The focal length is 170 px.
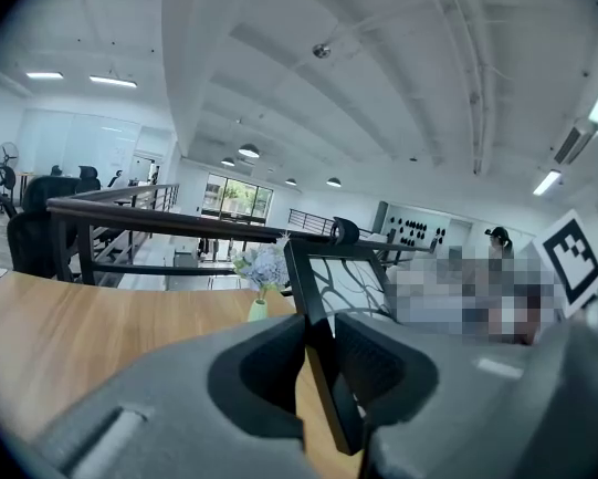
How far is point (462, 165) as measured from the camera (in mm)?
3112

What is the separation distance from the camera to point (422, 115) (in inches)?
91.15

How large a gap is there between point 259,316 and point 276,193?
738.4 centimetres

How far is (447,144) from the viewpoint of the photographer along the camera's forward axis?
2.741 meters

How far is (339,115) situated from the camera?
348.8 centimetres

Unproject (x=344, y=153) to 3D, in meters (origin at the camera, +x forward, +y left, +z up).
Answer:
(5.431, -1.579, 3.117)

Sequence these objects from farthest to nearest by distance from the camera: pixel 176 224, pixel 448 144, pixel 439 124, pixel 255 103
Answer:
pixel 255 103 > pixel 448 144 > pixel 439 124 > pixel 176 224

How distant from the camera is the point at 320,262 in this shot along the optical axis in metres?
0.137

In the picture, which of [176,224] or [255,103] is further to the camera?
[255,103]

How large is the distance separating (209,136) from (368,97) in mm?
5759

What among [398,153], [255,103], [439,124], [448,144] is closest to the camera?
[439,124]

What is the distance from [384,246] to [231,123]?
5711 mm

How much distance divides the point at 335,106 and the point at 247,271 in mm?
4343

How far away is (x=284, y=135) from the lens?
5080 mm

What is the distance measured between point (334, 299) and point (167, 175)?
5630 mm

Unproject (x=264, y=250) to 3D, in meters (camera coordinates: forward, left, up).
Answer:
(0.354, 0.073, -0.023)

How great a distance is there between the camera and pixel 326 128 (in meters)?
4.323

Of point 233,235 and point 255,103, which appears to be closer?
point 233,235

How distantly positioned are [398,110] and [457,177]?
2859 millimetres

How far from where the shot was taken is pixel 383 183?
529.4cm

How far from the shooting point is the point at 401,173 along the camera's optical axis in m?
4.762

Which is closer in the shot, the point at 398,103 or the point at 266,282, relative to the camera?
the point at 266,282

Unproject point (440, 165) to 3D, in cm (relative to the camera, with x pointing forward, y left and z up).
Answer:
(375.8, -425.2, 226.7)
